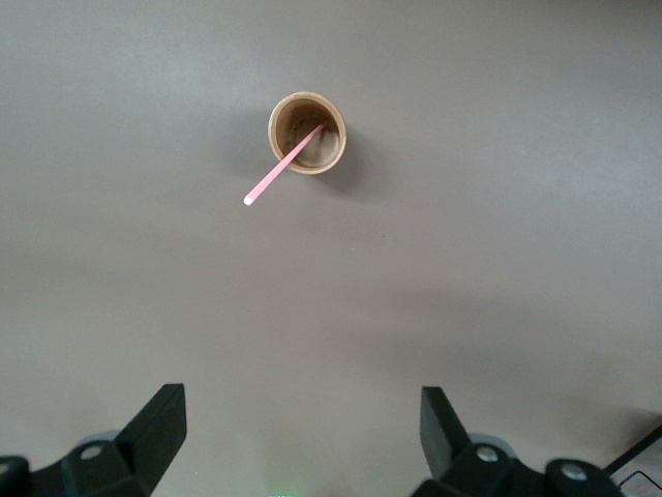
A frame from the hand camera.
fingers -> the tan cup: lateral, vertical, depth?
left by 2.3 centimetres; up by 18.8 centimetres; forward by 33.7 centimetres
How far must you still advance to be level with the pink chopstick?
roughly 21.7 centimetres
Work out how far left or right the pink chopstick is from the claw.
left by 5.4 centimetres
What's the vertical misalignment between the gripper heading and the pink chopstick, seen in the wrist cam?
up by 9.3 centimetres
